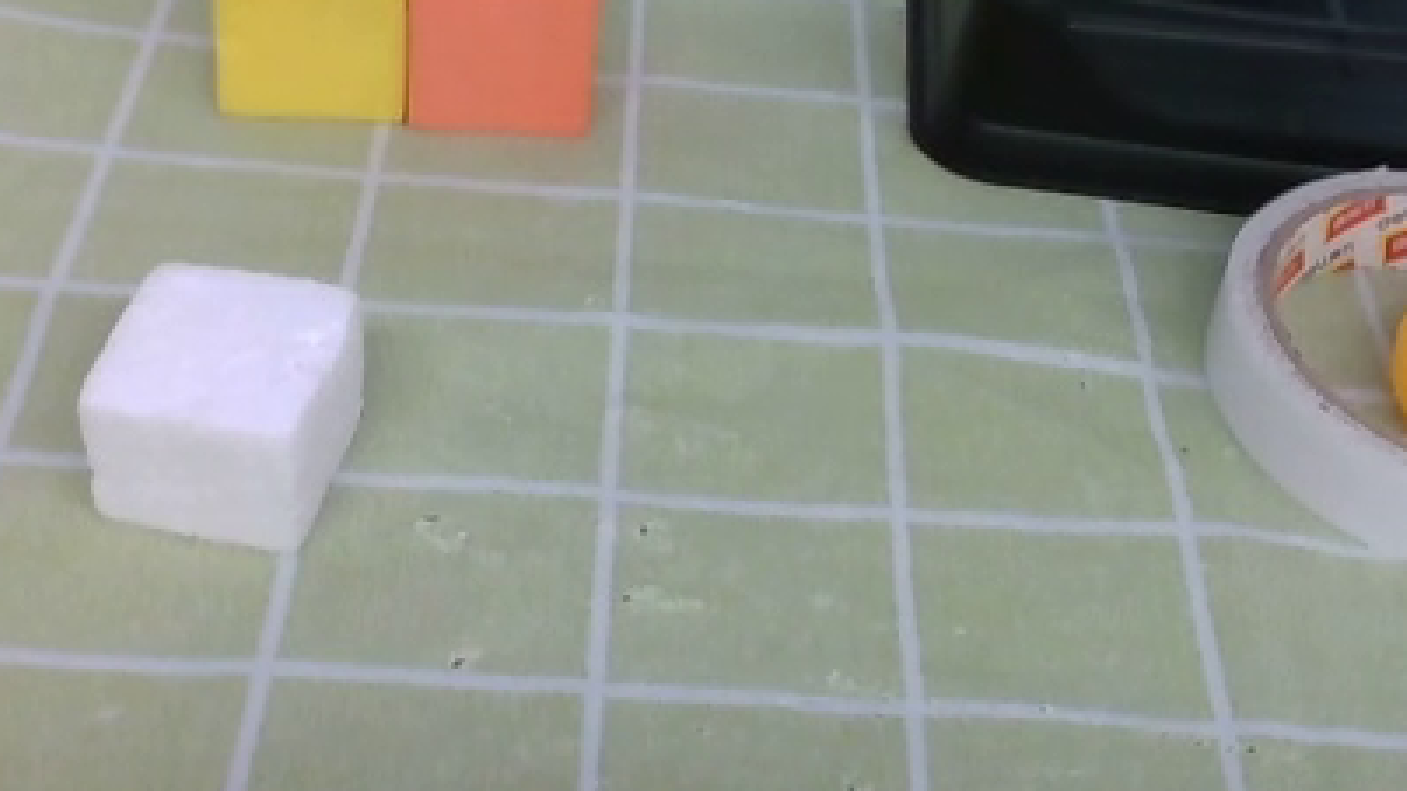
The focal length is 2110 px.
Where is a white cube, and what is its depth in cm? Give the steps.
Pixel: (222, 404)
Edge pixels: (194, 537), (247, 269)
Size in the image = sqrt((247 - 194)^2 + (537 - 269)^2) = 273 px
Actual size: about 4.3 cm
Distance = focal length * actual size / size in the image = 2110 * 4.3 / 273 = 33.2 cm
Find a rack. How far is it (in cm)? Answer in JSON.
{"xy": [1160, 29], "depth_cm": 41.1}
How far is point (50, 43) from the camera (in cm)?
42.4
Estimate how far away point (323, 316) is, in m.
0.33
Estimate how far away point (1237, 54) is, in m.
0.42
